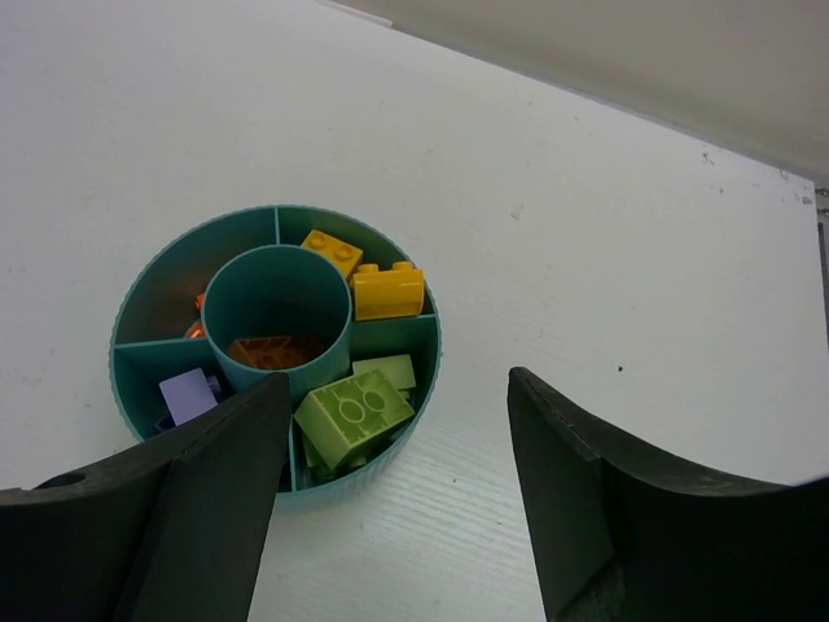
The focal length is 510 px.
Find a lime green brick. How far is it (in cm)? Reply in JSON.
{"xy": [352, 414], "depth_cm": 23.1}
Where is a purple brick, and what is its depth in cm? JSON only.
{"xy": [188, 395], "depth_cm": 22.9}
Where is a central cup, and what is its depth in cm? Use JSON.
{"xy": [272, 290], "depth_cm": 25.1}
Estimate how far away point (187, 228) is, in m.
0.368
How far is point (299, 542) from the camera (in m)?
0.280
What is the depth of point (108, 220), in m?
0.362
